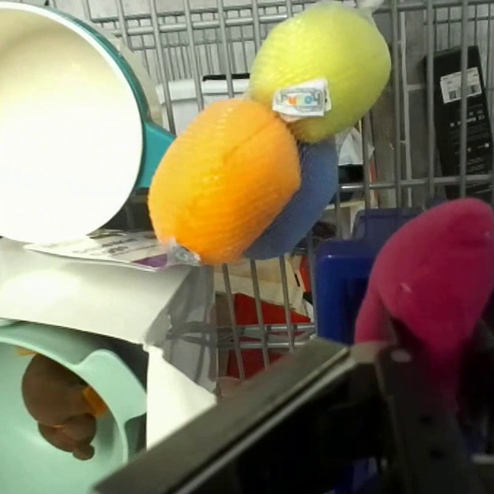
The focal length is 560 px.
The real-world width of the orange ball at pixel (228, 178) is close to 7.5 centimeters.
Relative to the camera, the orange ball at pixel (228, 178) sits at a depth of 24.3 centimeters.
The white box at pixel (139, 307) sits 27.6 centimeters from the camera.
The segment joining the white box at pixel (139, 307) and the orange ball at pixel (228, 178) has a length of 8.3 centimeters.
